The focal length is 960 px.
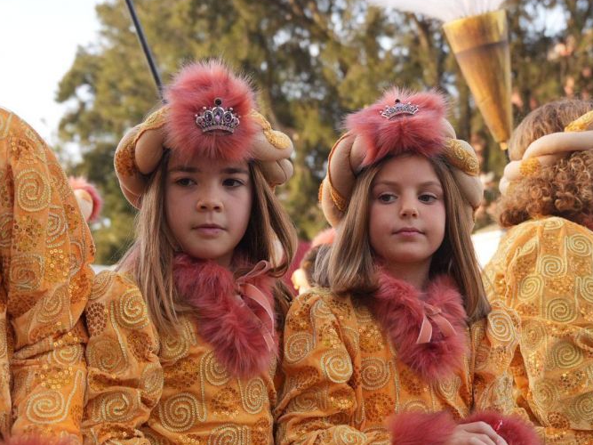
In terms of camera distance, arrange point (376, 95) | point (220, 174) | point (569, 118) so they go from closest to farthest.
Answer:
point (220, 174), point (569, 118), point (376, 95)

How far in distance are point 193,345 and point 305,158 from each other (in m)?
11.0

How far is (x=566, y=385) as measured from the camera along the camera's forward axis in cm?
297

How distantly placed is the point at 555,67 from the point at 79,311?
10619 mm

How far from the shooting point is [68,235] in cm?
220

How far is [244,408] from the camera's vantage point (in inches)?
98.9

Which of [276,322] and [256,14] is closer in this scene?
[276,322]

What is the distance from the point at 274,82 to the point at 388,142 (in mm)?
11163

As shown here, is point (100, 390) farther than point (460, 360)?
No

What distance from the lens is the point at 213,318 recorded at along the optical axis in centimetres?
254

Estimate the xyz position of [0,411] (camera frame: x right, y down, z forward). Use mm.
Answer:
(-611, 390, 1997)

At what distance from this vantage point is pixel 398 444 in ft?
7.80

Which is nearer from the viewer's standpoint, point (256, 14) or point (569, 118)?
point (569, 118)

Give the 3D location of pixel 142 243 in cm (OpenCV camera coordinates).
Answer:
(-43, 6, 267)

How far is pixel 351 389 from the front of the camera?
8.48 feet

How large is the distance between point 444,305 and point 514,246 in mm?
597

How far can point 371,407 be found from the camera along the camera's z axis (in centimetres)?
263

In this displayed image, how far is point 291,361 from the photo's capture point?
2.60 metres

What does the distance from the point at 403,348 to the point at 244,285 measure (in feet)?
1.55

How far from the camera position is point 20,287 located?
208 centimetres

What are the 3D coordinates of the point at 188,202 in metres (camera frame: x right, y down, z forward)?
(-0.30, -0.06, 2.65)

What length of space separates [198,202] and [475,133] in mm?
9650

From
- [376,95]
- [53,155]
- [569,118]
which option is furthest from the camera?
[376,95]
